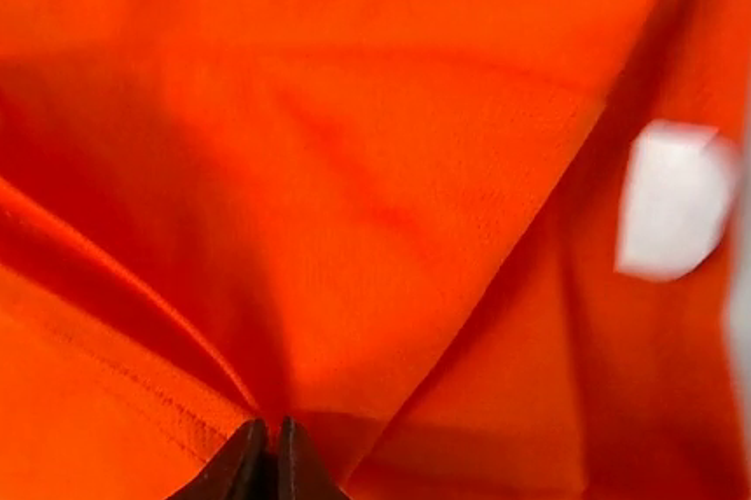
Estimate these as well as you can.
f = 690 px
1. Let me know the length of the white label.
Approx. 0.029 meters.
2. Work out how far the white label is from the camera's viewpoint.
Approx. 0.128 meters.
